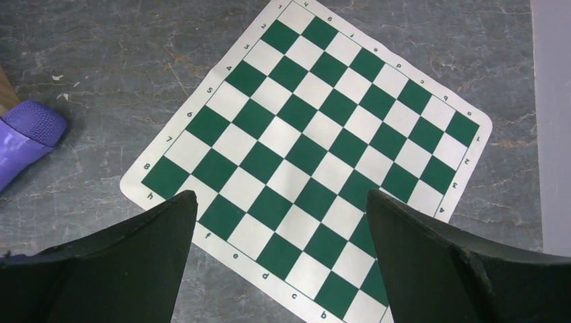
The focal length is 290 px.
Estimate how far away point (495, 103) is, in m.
0.390
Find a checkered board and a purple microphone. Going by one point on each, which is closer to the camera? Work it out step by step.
Checkered board: pixel (314, 122), depth ≈ 34.9 cm
Purple microphone: pixel (32, 126), depth ≈ 26.8 cm
Comparison: 26.8 < 34.9
Closer to the camera: purple microphone
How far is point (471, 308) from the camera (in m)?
0.067
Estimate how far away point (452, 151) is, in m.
0.364
